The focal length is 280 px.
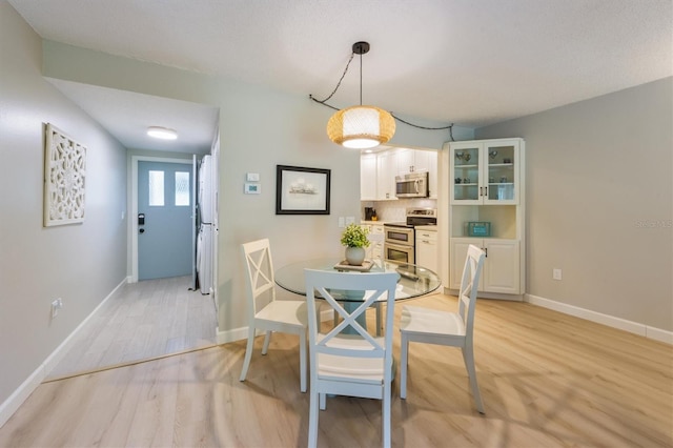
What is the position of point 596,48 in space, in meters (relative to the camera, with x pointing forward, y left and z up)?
(2.07, -1.89, 1.27)

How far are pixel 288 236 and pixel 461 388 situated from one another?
1874mm

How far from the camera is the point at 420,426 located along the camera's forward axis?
1.54 metres

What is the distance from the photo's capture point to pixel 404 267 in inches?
92.6

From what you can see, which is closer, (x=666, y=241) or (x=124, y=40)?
(x=124, y=40)

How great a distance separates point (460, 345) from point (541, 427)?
56cm

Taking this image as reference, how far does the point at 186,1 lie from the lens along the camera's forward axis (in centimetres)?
160

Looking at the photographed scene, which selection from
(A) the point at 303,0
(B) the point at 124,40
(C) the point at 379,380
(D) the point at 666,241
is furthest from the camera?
(D) the point at 666,241

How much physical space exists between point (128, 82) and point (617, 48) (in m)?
3.65

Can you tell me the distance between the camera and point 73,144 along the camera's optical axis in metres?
2.41

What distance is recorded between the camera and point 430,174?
4.32 metres

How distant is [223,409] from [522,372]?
2.03 m

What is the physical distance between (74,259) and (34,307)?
0.72m

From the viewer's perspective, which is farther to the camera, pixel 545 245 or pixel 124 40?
pixel 545 245

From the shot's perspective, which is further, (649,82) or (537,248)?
(537,248)

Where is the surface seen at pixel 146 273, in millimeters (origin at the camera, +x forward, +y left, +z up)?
(4570, 3047, -802)

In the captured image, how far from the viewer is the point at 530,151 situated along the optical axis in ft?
11.6

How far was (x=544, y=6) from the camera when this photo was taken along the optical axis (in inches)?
64.7

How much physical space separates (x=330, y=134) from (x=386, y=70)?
0.83 metres

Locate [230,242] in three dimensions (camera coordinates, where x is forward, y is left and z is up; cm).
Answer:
(255, 95, -17)

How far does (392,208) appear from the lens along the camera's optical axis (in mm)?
5539

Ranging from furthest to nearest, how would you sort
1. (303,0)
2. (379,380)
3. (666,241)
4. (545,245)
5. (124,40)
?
(545,245) → (666,241) → (124,40) → (303,0) → (379,380)

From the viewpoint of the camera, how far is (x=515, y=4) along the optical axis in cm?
162
